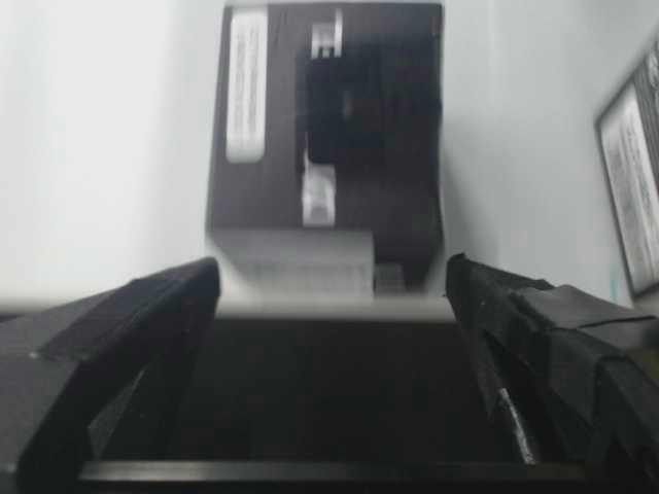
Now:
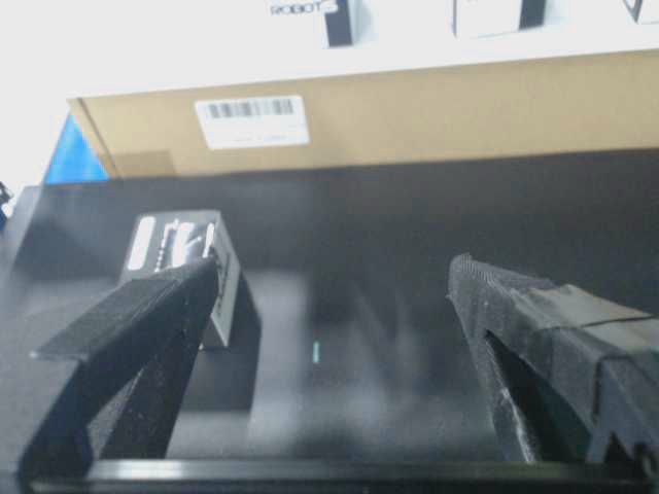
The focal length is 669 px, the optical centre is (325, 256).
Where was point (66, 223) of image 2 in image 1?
out of view
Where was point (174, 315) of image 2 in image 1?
on the gripper
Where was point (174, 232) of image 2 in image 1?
out of view
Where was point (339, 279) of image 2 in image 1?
out of view
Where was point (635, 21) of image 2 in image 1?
out of view
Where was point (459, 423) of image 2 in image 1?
out of view
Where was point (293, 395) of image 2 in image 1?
out of view
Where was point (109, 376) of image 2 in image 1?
on the gripper
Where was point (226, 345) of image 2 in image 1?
out of view
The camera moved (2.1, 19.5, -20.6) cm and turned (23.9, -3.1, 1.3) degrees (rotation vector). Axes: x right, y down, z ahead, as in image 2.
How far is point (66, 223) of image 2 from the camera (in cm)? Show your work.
Same point in image 1: out of view, so can't triangulate
Estimated depth ≈ 45.0 cm
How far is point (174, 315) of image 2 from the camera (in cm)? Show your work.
Same point in image 1: it moves with the camera, so can't triangulate
Estimated depth ≈ 12.4 cm
